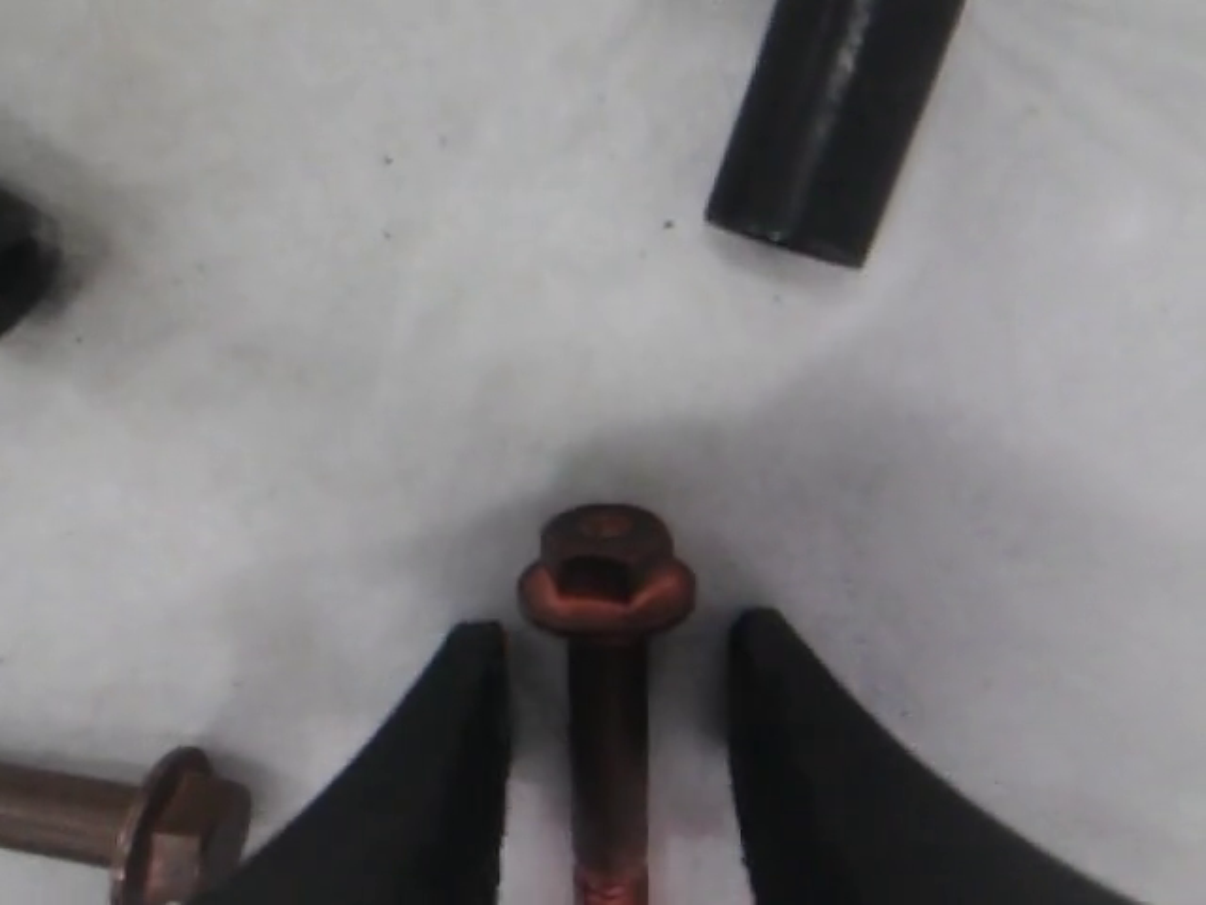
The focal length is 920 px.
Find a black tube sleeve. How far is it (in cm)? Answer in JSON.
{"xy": [833, 114], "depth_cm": 8.2}
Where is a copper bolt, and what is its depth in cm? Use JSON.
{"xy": [607, 724], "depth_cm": 9.9}
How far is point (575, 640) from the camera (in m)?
0.094
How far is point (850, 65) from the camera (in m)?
0.081
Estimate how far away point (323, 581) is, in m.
0.107
